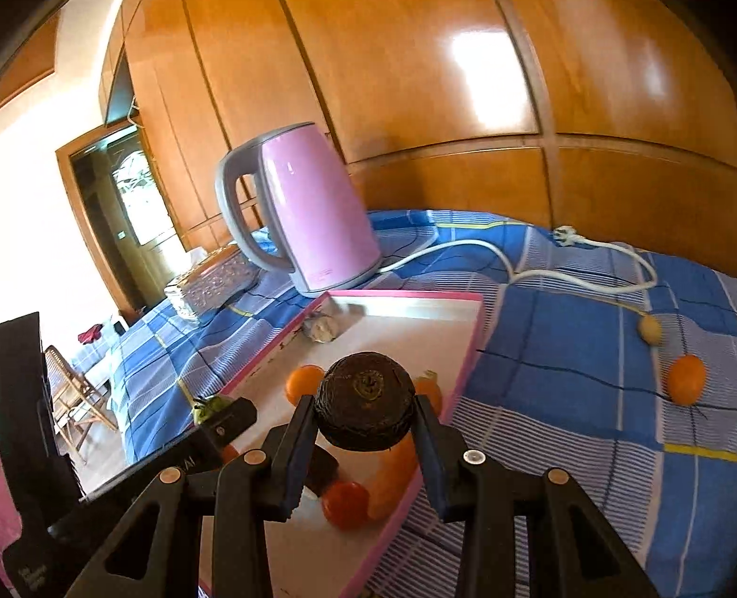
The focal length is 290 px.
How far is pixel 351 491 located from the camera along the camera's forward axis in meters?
0.131

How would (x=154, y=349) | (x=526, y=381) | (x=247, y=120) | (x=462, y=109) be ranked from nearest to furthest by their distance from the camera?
(x=526, y=381)
(x=462, y=109)
(x=154, y=349)
(x=247, y=120)

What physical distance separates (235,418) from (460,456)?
0.420ft

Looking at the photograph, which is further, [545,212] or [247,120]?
[247,120]

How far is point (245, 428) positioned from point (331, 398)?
8.4 centimetres

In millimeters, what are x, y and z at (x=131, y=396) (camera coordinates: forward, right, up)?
(332, -382, -148)

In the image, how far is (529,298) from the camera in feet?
0.852

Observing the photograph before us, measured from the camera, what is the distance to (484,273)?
32.9cm

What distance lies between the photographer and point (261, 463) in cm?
6.8

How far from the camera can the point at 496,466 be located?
0.216ft

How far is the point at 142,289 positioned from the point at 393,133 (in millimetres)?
4193

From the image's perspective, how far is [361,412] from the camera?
0.326ft

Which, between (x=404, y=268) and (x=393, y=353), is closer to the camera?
(x=393, y=353)

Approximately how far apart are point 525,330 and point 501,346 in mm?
31

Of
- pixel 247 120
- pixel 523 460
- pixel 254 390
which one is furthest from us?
pixel 247 120

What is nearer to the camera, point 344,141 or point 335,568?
point 335,568

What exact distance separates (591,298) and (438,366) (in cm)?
18.5

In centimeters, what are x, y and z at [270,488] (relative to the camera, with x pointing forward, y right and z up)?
(6.2, -2.6, -5.0)

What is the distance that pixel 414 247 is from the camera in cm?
46.7

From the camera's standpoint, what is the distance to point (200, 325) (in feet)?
1.604

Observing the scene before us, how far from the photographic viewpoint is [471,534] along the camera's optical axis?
46 mm

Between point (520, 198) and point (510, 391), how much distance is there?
0.329 m

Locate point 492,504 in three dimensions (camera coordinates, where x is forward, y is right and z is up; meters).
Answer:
(0.052, 0.030, -0.048)
